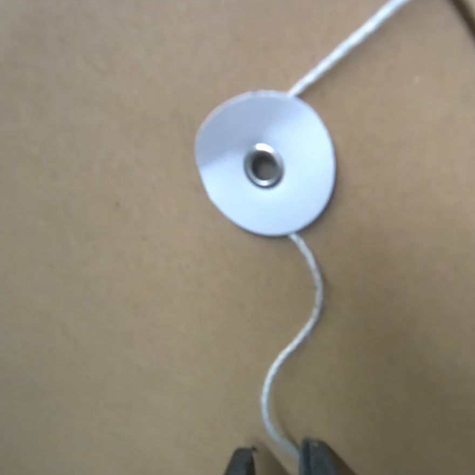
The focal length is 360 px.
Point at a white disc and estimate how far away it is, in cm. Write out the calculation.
Pixel: (264, 130)
Edge pixels: (203, 184), (331, 142)
Span in the image = √((331 - 203)² + (184 - 142)²) = 135 px
Physical span ≈ 2.6 cm
Distance = focal length · physical span / span in the image = 360 · 2.6 / 135 = 6.9 cm
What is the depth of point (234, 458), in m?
0.085
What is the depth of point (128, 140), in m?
0.075
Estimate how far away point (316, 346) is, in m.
0.079
